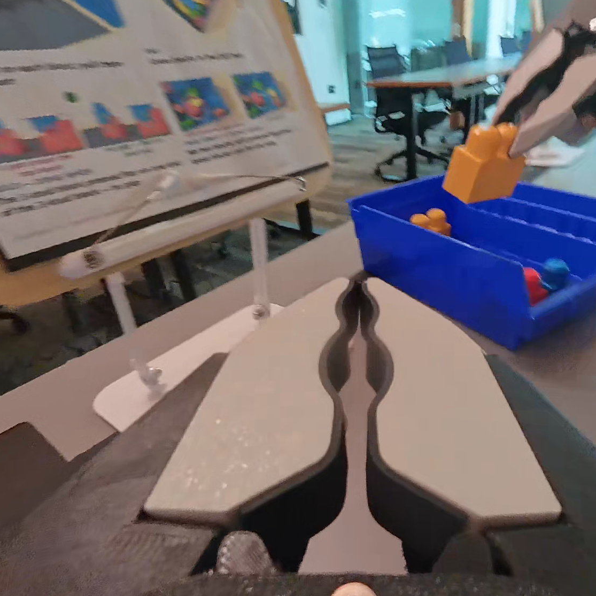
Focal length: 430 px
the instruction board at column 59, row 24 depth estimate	0.31 m
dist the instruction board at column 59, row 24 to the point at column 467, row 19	5.82 m
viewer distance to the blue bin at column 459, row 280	0.43 m
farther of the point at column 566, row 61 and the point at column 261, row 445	The point at column 566, row 61
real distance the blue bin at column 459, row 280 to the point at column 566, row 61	0.21 m
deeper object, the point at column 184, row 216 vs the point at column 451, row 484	The point at column 184, row 216
